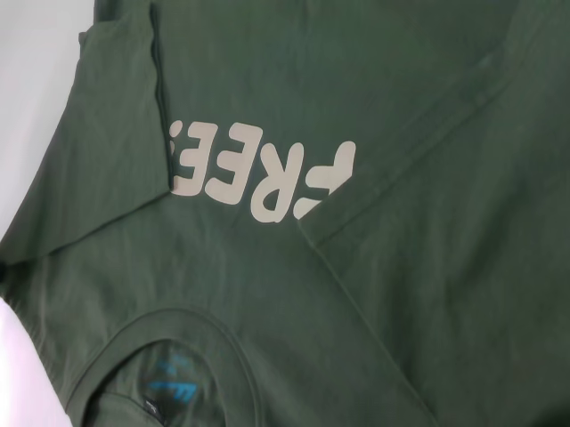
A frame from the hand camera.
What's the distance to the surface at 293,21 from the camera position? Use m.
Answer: about 0.354 meters
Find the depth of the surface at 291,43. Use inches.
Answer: about 13.8 inches
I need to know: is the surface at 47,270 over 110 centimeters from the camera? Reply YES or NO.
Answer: NO
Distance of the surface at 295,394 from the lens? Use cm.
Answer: about 28.2 centimeters
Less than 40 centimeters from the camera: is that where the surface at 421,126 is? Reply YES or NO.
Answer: YES
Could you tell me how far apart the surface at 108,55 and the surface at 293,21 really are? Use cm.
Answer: about 21.6 centimeters
